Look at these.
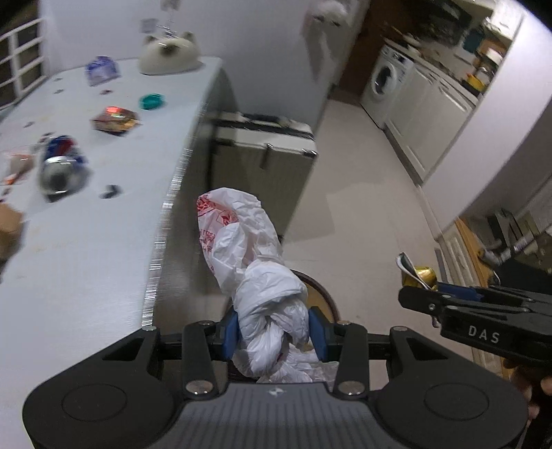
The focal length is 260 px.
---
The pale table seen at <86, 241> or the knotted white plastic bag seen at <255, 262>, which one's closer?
the knotted white plastic bag

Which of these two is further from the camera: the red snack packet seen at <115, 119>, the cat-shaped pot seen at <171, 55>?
the cat-shaped pot

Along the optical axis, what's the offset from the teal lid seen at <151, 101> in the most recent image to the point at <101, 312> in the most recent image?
-20.0 cm

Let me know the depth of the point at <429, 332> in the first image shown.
111.9 cm

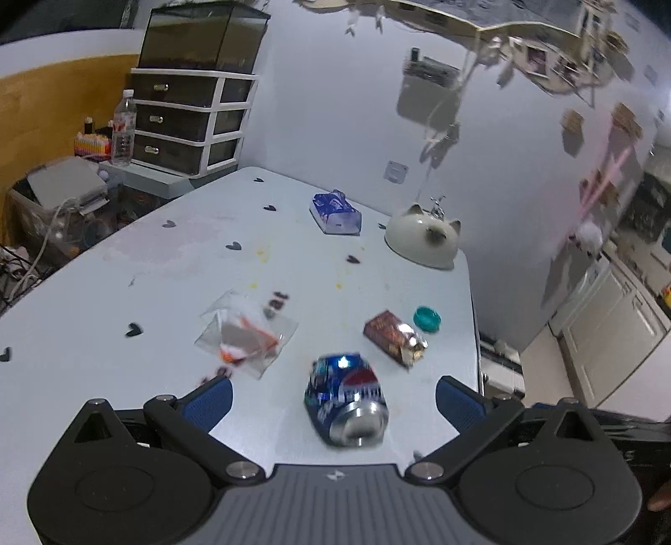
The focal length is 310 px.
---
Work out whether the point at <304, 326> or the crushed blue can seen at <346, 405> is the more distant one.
the point at <304, 326>

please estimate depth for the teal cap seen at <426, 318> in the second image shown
52.3 cm

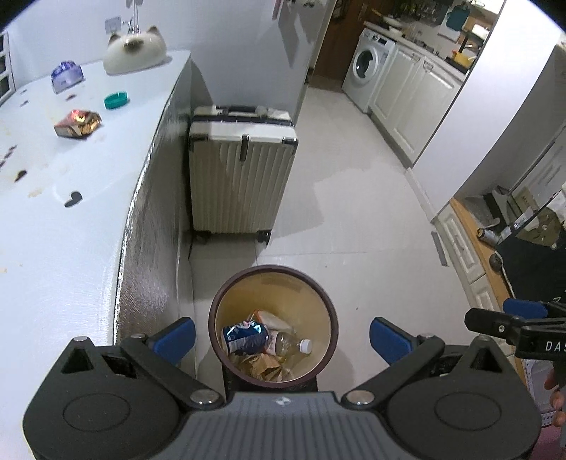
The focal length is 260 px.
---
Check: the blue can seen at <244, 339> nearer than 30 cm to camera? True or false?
false

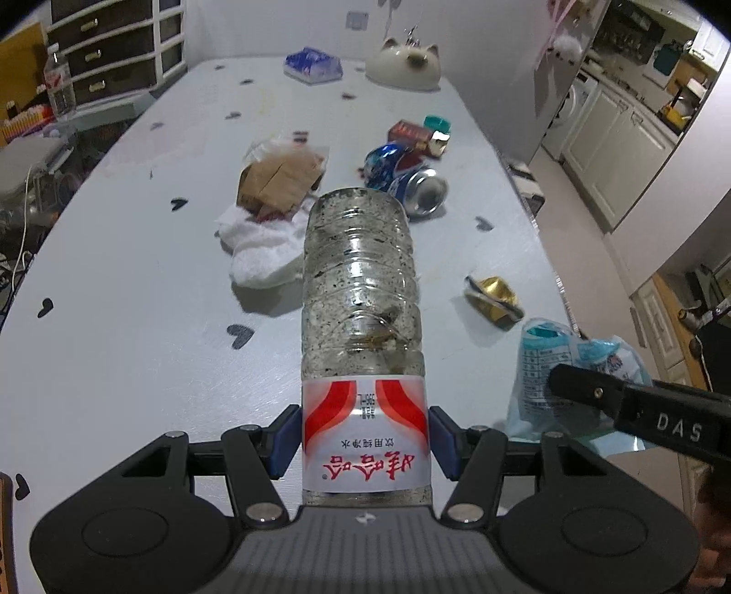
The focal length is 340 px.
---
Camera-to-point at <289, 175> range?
31.9 cm

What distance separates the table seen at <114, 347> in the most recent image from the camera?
25.4 cm

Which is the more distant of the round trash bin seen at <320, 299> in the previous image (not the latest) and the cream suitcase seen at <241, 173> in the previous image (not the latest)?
the cream suitcase

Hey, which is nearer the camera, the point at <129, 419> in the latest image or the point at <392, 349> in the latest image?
the point at <392, 349> in the latest image

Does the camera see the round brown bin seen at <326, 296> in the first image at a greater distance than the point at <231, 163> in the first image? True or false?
false

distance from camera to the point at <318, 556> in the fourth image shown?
4.9 cm

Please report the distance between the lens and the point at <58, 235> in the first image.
24.2 cm

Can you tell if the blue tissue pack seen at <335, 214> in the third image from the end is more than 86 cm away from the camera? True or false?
false

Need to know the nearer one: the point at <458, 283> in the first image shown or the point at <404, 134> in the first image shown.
the point at <458, 283> in the first image shown

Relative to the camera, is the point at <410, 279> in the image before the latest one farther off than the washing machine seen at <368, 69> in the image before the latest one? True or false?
false

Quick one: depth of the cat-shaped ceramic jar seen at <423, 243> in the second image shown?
64.9 cm

